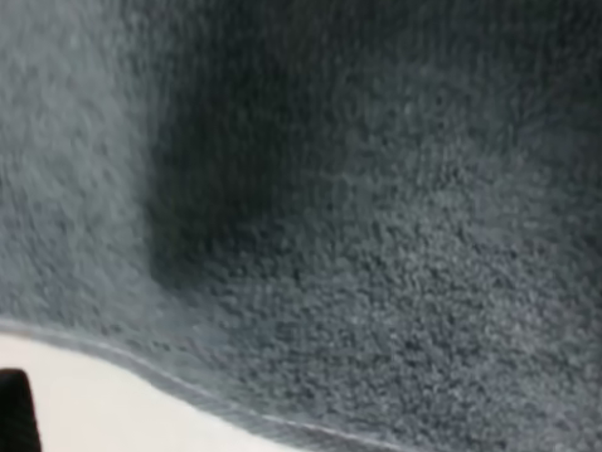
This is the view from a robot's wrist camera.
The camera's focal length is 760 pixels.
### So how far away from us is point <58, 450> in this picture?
226 millimetres

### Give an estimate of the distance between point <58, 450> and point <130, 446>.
29 millimetres

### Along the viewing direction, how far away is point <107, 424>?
211 millimetres

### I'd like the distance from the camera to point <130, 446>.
210 millimetres

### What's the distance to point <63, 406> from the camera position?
216 millimetres

